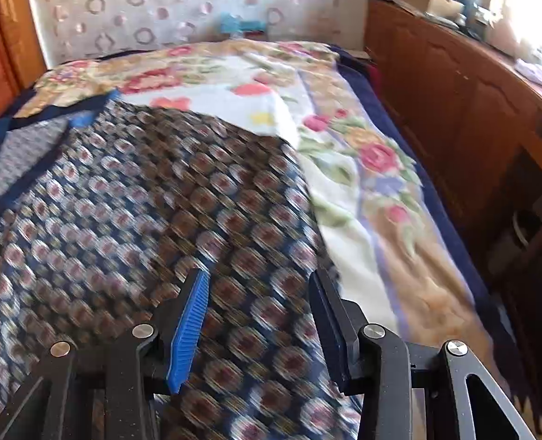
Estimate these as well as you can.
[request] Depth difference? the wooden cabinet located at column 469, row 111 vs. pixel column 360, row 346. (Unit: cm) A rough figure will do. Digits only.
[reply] 80
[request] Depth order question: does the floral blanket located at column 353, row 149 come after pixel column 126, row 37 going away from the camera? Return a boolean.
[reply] False
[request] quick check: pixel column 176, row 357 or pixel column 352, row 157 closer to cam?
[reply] pixel column 176, row 357
